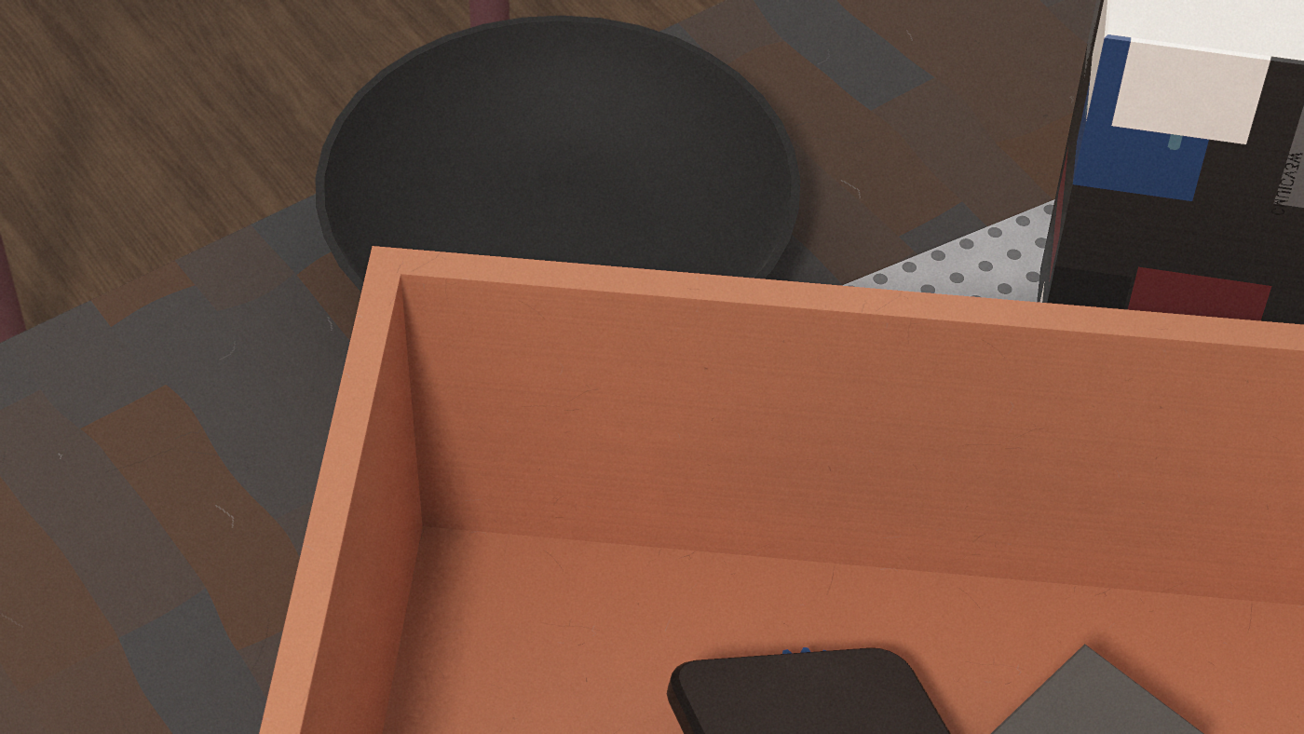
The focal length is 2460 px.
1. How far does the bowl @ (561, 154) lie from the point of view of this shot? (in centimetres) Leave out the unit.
87.0
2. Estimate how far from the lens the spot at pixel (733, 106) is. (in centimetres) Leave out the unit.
85.0
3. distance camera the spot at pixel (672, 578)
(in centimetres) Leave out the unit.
75.5
